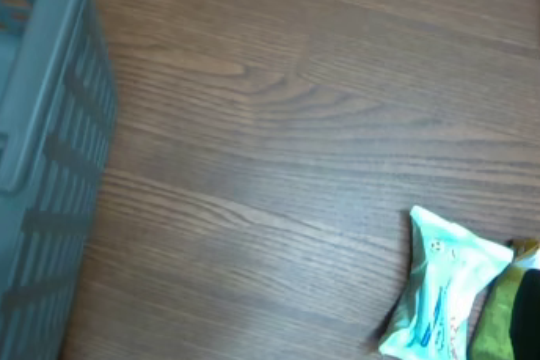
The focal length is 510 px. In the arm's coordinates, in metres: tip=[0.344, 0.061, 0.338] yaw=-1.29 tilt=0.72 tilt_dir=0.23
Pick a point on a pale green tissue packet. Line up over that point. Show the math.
Pale green tissue packet: pixel (459, 260)
Where the gripper would land: (217, 266)
Offset right in the picture: about 0.193 m
Offset up in the picture: about 0.006 m
Picture right, in the arm's axes = (cos(yaw), sin(yaw)) = (cos(-1.29), sin(-1.29)) = (0.277, -0.961)
Picture up, in the arm's axes = (-sin(yaw), cos(yaw)) = (0.961, 0.277)
Move = offset right * picture right + offset up * picture up = 0.193 * (0.277, -0.961) + 0.006 * (0.961, 0.277) = (0.059, -0.184) m
Goal = tip + move = (0.344, 0.061) + (0.059, -0.184) = (0.403, -0.123) m
Distance to move = sqrt(0.059^2 + (-0.184)^2) = 0.193 m
Lined up to begin with (within 0.02 m)? 0.193 >= 0.02, so no
